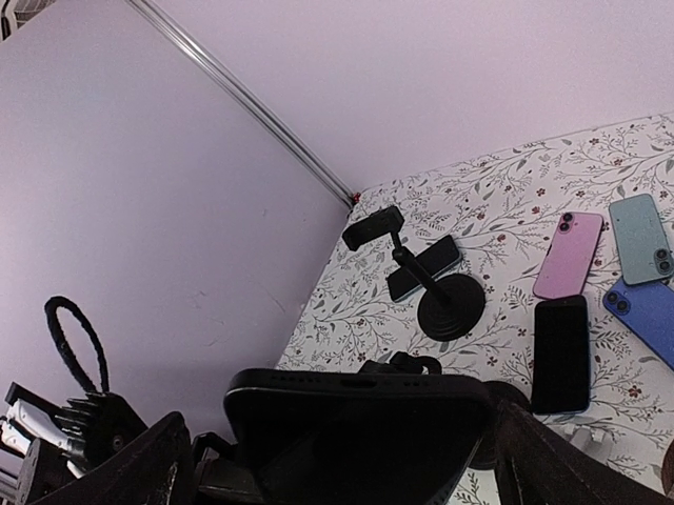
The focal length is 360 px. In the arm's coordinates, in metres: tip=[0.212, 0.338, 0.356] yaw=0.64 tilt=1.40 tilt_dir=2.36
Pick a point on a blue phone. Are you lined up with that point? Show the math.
Blue phone: at (645, 305)
Going straight down, the gripper lands at: (342, 433)
Error right in the image: about 0.172 m
Error up in the image: about 0.156 m
Image right, in the arm's axes = (cos(yaw), sin(yaw)) = (cos(0.64), sin(0.64)) = (0.802, 0.597)
Image up, in the arm's axes = (-sin(yaw), cos(yaw)) = (-0.597, 0.802)
Move = error right * image right + error up * image up = 0.172 * (0.802, 0.597) + 0.156 * (-0.597, 0.802) = (0.045, 0.228) m
New position = tip + move = (0.212, 0.338) + (0.045, 0.228) = (0.257, 0.566) m
Length of the move = sqrt(0.045^2 + 0.228^2) = 0.232 m
Lined up (within 0.02 m)? 0.232 >= 0.02, so no
